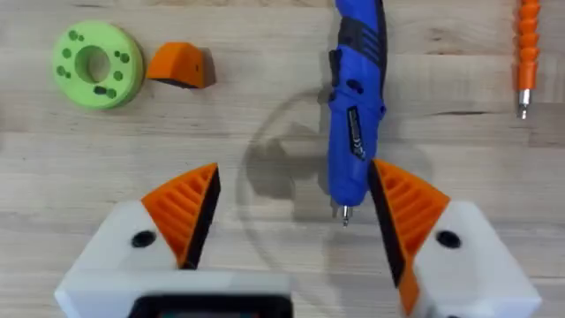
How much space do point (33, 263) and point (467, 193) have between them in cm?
50.1

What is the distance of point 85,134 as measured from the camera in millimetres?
360

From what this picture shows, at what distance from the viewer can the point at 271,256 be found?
36.2 centimetres

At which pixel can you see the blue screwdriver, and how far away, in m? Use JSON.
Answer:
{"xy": [358, 105], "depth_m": 0.299}

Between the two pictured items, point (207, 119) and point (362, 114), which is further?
point (207, 119)

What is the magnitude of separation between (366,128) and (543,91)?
192 mm

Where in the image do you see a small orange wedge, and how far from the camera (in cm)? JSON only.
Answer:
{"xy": [177, 65], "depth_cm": 27.3}

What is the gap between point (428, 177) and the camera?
0.344m

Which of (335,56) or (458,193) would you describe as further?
(458,193)

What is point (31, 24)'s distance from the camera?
35.1 cm

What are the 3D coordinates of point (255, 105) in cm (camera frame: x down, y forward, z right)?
(-5.2, 34.6, -3.3)

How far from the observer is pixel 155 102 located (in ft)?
1.154

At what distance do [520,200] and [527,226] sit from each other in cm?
3.0

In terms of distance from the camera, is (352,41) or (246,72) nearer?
(352,41)

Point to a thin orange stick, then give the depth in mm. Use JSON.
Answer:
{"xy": [527, 53], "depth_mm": 313}

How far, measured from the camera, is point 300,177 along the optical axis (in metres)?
0.351

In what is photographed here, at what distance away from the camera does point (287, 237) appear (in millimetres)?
359

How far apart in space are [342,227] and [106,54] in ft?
1.038

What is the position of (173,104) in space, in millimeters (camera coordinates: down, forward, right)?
(-54, 351, -123)

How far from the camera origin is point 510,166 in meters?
0.337
